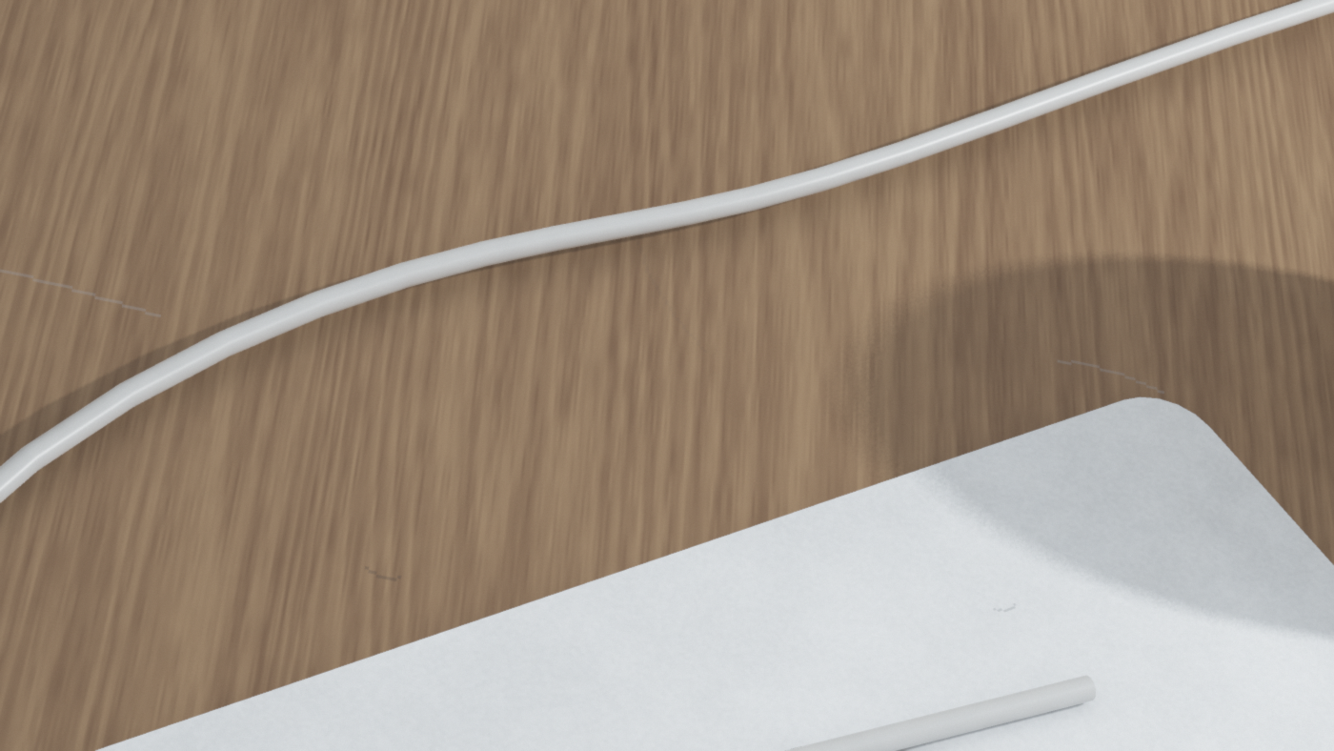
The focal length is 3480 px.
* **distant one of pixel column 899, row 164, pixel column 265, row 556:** Pixel column 899, row 164.
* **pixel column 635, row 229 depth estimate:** 0.475 m.
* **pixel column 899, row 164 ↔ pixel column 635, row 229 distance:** 0.045 m.
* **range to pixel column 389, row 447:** 0.442 m.
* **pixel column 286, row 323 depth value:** 0.446 m.
